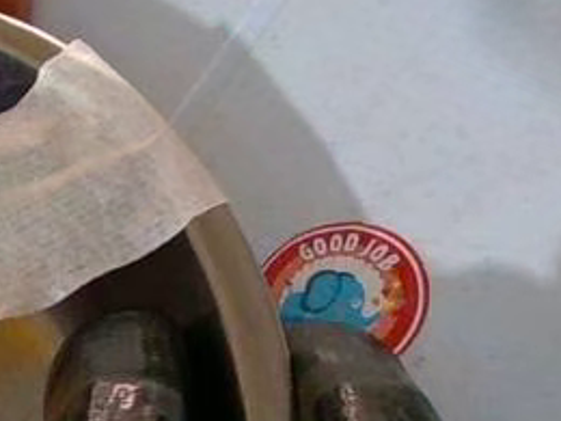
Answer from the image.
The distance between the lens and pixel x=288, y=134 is 0.144 metres.
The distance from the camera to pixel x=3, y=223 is 0.098 metres.
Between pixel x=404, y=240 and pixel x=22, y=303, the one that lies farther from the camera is pixel x=404, y=240.
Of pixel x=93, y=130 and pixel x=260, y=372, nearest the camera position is pixel x=260, y=372.
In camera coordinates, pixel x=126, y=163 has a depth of 0.104 metres.
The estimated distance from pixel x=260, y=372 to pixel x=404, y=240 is 0.046 metres.
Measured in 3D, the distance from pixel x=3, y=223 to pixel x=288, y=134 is 0.058 metres.
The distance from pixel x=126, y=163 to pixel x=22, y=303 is 0.022 metres.
